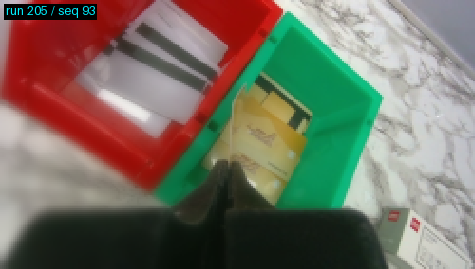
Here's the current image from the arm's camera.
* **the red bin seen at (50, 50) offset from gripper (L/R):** 12.1 centimeters to the left
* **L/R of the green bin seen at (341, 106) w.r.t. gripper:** right
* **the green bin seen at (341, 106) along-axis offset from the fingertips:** 9.9 centimeters
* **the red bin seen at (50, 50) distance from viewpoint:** 16.2 centimeters
